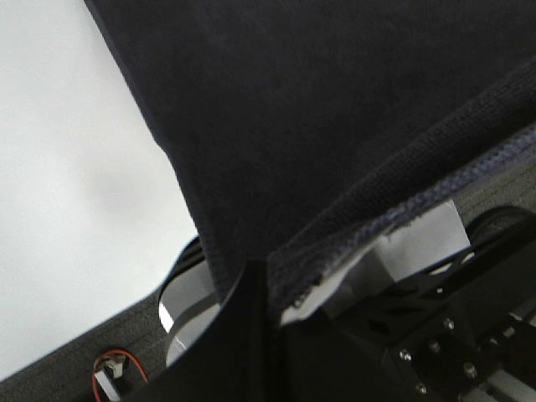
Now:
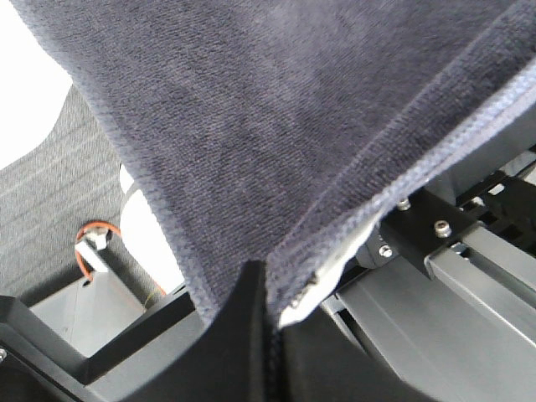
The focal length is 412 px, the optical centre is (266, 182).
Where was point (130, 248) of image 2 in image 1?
hidden
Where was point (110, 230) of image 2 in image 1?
[127, 358]
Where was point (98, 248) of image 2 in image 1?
[114, 376]
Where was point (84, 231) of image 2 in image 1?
[103, 358]
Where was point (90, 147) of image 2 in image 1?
hidden
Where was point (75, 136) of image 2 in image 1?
hidden
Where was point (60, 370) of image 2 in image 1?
out of view
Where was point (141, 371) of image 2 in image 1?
out of view
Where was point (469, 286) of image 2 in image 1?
out of view
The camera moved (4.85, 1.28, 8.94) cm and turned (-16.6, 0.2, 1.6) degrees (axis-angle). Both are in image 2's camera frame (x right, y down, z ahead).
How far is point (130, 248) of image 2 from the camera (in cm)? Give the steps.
Same point in image 1: hidden, so can't triangulate
Depth by eye ≈ 51.8 cm
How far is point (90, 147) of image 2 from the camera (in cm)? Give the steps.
Same point in image 1: hidden, so can't triangulate
Depth by eye ≈ 98.1 cm
